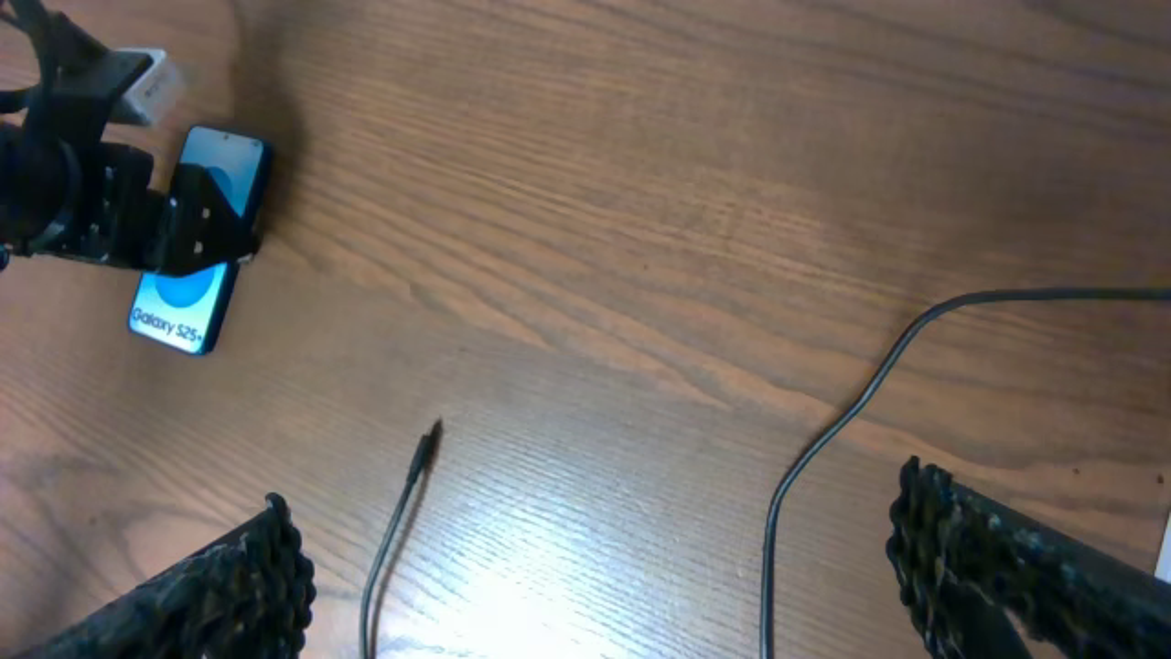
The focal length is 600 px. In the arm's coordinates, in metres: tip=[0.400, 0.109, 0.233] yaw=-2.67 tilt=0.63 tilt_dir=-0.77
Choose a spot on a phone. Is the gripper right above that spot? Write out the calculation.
Phone: at (180, 302)
Spot straight below the gripper: (683, 459)
Error right in the picture ≈ -0.338 m
Error up in the picture ≈ 0.099 m
Picture right, in the arm's axes = (cos(yaw), sin(yaw)) = (cos(-2.67), sin(-2.67)) = (-0.891, -0.454)
Picture up, in the arm's axes = (-sin(yaw), cos(yaw)) = (0.454, -0.891)
Move = error right × picture right + error up × picture up = -0.338 × (-0.891, -0.454) + 0.099 × (0.454, -0.891) = (0.346, 0.065) m
New position = tip + move = (0.400, 0.109) + (0.346, 0.065) = (0.746, 0.174) m
Distance to move = √(0.346² + 0.065²) = 0.352 m
Lined up (within 0.02 m)? 0.352 ≥ 0.02, so no
